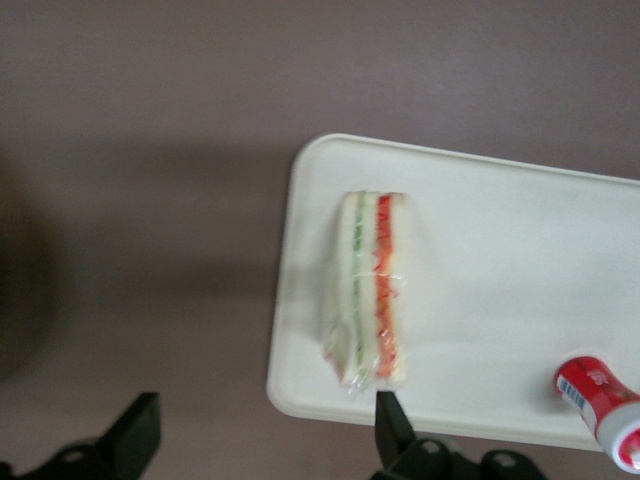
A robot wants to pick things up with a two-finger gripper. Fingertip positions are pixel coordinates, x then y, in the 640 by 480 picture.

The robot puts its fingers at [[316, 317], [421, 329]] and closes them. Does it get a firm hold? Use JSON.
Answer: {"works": true}

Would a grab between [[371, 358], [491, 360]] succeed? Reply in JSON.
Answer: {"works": false, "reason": "finger_hits_object"}

